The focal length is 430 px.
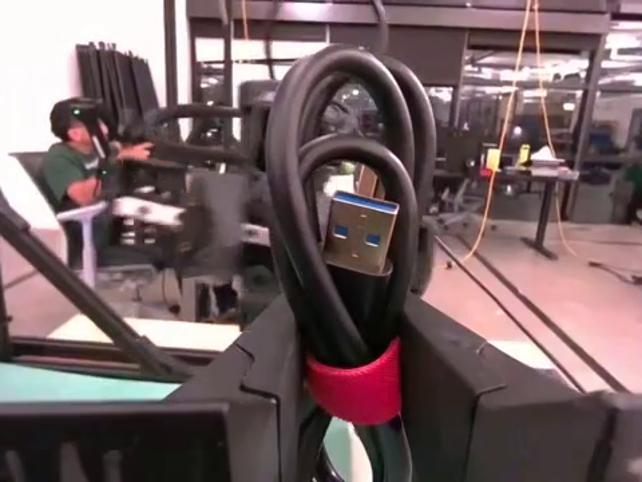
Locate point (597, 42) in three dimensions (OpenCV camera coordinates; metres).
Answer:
(2.842, -2.046, 4.407)

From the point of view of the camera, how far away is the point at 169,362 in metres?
0.55

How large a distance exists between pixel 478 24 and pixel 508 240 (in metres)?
2.30

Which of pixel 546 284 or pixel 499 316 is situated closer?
pixel 499 316

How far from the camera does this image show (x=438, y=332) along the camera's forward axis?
7.9 cm

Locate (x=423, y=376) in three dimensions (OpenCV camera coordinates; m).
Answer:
(0.019, 0.025, 0.080)

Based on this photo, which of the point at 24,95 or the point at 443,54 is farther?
the point at 443,54

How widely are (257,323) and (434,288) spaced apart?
3319mm

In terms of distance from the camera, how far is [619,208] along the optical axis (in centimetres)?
496.6

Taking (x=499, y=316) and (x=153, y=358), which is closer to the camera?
(x=153, y=358)

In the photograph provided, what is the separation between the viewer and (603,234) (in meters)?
5.01

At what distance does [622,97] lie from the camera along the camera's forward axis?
455.8cm

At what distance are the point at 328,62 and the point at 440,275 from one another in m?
3.63

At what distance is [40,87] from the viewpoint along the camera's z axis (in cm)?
350.8

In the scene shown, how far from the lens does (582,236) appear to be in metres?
4.91

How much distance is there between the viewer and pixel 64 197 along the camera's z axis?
1766 millimetres

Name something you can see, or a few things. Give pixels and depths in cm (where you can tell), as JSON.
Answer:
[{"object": "blue-tongued plug", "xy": [359, 229], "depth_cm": 8.7}, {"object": "red band", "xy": [353, 382]}]

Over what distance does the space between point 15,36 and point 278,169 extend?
169.62 inches
